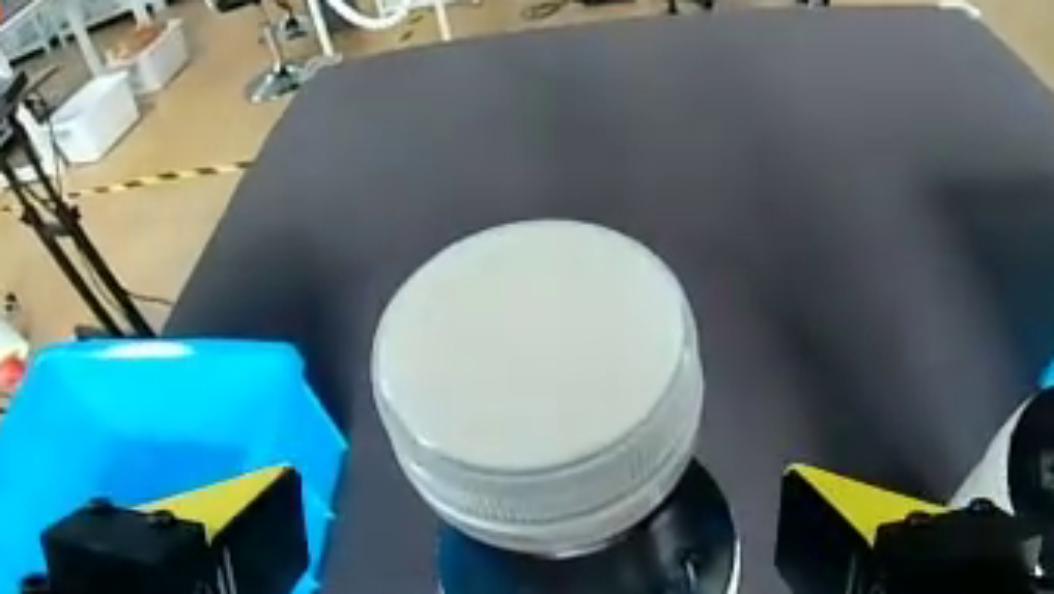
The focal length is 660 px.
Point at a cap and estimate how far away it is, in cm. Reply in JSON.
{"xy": [533, 359], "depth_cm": 7.1}
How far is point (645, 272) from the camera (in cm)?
7.7
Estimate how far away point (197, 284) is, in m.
0.388
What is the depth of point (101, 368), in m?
0.258
